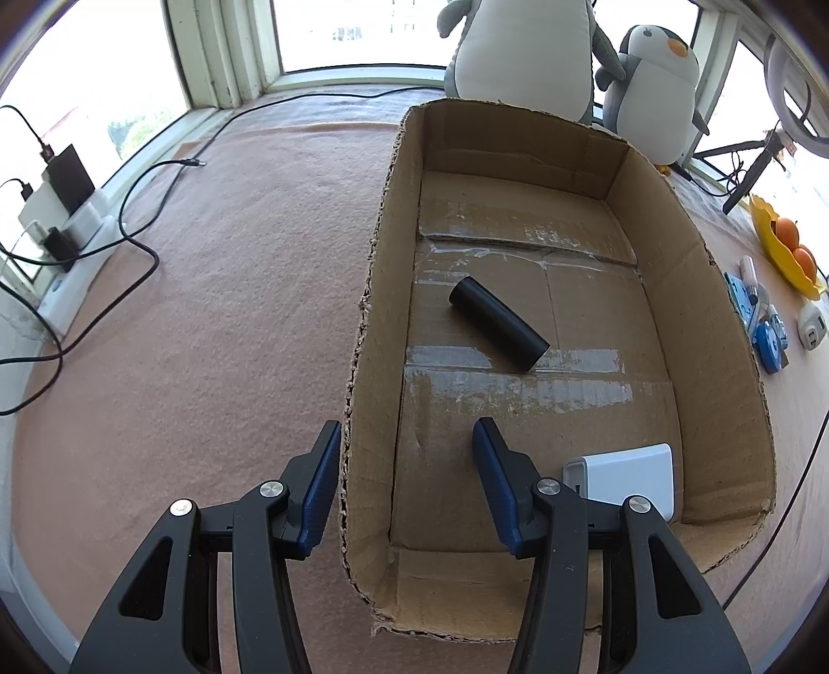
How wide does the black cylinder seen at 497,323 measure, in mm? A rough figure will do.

19mm

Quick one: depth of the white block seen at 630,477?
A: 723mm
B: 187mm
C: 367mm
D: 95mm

D

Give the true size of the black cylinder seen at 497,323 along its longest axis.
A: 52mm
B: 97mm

A

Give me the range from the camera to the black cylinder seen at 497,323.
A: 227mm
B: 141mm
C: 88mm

B

